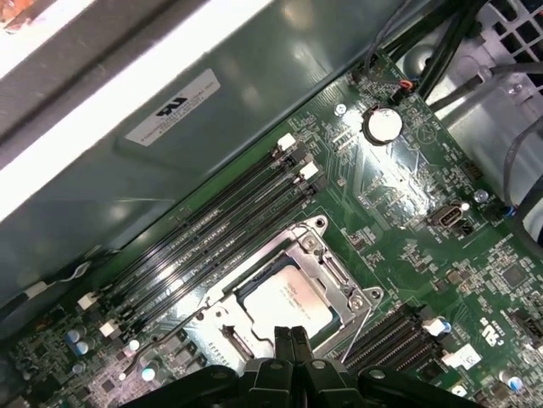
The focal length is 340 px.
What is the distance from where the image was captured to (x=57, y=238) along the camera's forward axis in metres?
0.13

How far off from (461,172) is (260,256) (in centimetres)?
13.3

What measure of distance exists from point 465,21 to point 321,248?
167 mm

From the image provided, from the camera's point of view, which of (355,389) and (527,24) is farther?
(527,24)

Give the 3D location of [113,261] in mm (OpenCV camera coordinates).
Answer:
(-99, 33, 208)

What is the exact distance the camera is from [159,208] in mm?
202

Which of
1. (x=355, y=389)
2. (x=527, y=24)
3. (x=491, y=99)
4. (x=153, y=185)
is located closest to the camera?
(x=355, y=389)

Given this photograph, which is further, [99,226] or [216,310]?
[216,310]

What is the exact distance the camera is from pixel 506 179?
16.3 centimetres

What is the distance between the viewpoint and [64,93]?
57 mm

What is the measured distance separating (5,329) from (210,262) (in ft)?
0.39

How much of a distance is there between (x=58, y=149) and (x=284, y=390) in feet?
0.27

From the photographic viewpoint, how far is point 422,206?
20.5 cm

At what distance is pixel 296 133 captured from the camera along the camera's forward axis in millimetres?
205

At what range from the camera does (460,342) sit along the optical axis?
20.6cm

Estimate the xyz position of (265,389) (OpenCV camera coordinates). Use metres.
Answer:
(-0.002, 0.051, 0.094)

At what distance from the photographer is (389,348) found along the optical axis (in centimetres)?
20.3

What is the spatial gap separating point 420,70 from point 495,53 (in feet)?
0.16

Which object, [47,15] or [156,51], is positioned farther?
[47,15]

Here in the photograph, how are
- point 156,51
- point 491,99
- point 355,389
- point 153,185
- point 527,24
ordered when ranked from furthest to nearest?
point 491,99 → point 527,24 → point 153,185 → point 355,389 → point 156,51

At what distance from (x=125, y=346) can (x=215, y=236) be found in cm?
8.9

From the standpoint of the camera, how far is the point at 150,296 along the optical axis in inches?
8.13

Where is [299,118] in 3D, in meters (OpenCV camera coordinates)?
(0.017, -0.054, 0.205)
